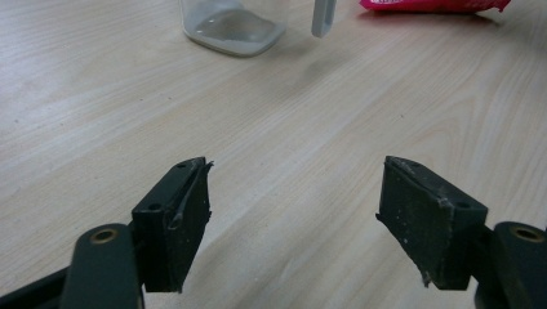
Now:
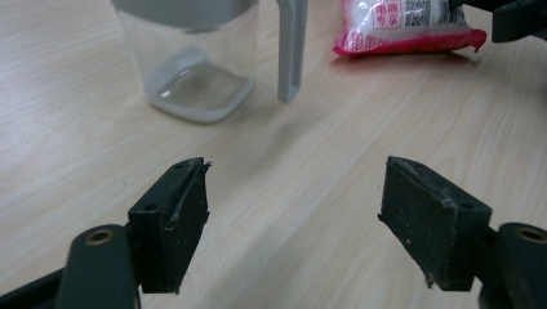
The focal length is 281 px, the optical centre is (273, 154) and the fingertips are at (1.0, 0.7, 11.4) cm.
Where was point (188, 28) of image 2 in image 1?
out of view
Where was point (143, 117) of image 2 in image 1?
[183, 48]
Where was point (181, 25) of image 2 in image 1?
out of view
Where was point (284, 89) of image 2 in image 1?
[318, 24]
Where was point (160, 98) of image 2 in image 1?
[198, 33]
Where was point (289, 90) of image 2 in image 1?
[322, 26]
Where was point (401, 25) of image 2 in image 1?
out of view
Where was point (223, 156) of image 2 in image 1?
[258, 83]
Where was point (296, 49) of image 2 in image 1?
out of view
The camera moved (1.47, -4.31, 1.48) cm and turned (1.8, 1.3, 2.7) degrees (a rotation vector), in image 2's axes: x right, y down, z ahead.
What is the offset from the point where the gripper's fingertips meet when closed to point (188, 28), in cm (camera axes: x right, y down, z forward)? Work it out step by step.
In image 1: out of view, so can't triangulate
Estimated depth ≈ 12.5 cm
Right of the camera = (x - centre x) · depth / focal length = (188 - 273) · 12.5 / 281 = -3.8 cm
Down from the camera = (y - centre y) · depth / focal length = (28 - 154) · 12.5 / 281 = -5.6 cm
Offset = (right, down, depth) - fingertips = (-3.8, -5.6, 12.5) - (1.0, 0.7, 11.4) = (-4.8, -6.3, 1.1) cm
Between the fingers? no
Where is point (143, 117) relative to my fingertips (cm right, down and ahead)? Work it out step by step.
In image 1: (183, 48)
Lens distortion: small
With the camera's turn undone = (183, 48) rotated by (-1.8, -1.3, -2.7) degrees = (172, 62)
Shift in y = 62 - 117 = -55 px
Pixels from centre = 62 - 154 = -92 px
Depth = (focal length · move down - pixels from centre · move ahead) / shift = (281 · (-4.31) - (-92) · 1.48) / (-55) = (-1211.11 - (-136.16)) / (-55) = -1074.95 / (-55) = 19.5 cm
Right of the camera = (x - centre x) · depth / focal length = (143 - 273) · 19.5 / 281 = -9.0 cm
Down from the camera = (y - centre y) · depth / focal length = (117 - 154) · 19.5 / 281 = -2.6 cm
Offset = (right, down, depth) - fingertips = (-9.0, -2.6, 19.5) - (1.0, 0.7, 11.4) = (-10.0, -3.3, 8.1) cm
Between the fingers? no
